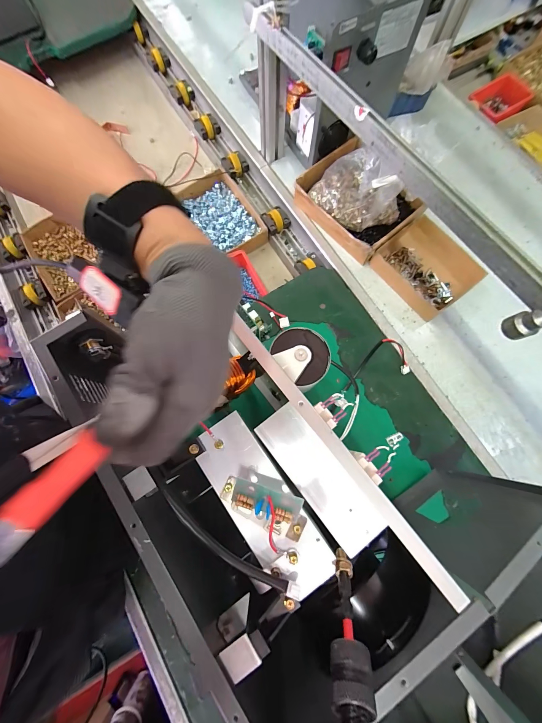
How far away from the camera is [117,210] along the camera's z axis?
174 millimetres

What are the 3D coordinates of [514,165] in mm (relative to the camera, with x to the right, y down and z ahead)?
(551, -442, 652)

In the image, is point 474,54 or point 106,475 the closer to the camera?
point 106,475

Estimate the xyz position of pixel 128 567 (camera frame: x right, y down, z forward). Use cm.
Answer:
(-23.3, 33.8, 42.5)

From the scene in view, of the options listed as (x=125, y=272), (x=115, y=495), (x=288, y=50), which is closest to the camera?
(x=125, y=272)

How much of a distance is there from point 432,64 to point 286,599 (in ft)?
3.210

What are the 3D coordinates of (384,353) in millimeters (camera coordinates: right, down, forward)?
(215, -13, 528)

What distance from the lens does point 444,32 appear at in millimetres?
645

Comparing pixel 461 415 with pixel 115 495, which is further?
pixel 461 415

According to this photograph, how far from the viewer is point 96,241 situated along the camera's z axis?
0.185 m

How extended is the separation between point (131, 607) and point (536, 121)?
1.426 meters

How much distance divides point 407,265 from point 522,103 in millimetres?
632

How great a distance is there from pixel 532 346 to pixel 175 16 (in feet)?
4.262

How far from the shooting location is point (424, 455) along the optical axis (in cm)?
47.6

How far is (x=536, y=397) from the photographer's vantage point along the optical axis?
513mm

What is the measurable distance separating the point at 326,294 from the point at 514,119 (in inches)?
30.57

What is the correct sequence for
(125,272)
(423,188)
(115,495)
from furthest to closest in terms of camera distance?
(423,188) > (115,495) > (125,272)

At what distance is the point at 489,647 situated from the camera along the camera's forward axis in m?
0.399

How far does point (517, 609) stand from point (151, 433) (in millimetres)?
609

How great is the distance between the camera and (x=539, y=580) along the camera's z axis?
1.381 feet

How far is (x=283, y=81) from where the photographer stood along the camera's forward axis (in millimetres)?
507

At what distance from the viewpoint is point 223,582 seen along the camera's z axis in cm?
35.7
